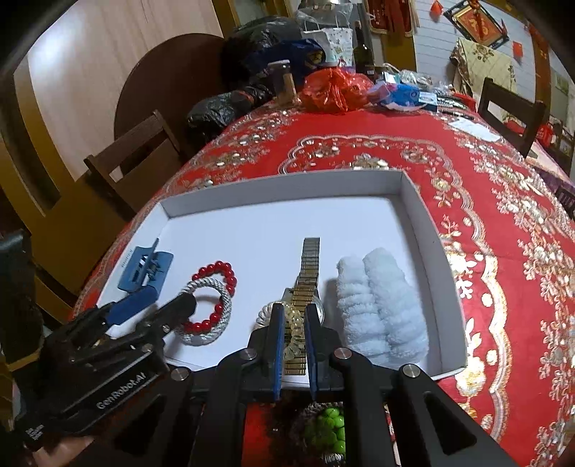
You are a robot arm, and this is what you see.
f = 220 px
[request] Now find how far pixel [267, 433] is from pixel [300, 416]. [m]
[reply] 0.030 m
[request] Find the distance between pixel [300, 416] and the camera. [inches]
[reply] 4.4 in
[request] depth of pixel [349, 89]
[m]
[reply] 0.468 m
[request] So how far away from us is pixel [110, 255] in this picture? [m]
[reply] 0.302 m
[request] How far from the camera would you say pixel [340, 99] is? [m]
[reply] 0.475 m
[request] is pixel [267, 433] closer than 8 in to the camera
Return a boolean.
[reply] true
